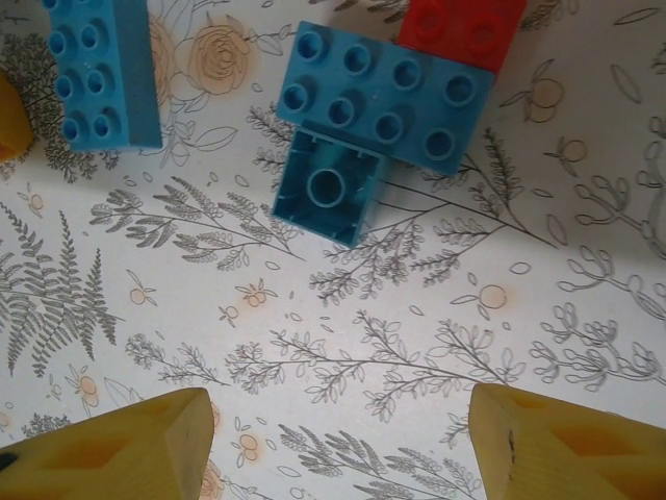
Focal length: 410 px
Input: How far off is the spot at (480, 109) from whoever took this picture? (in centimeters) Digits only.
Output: 11.7
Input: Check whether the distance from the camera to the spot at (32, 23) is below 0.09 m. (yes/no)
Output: No.
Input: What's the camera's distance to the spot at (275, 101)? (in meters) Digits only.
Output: 0.157
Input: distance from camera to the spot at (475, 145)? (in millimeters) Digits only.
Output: 138
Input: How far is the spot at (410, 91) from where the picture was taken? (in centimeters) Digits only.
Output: 12.2
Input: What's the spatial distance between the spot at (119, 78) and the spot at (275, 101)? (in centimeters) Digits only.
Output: 6.0
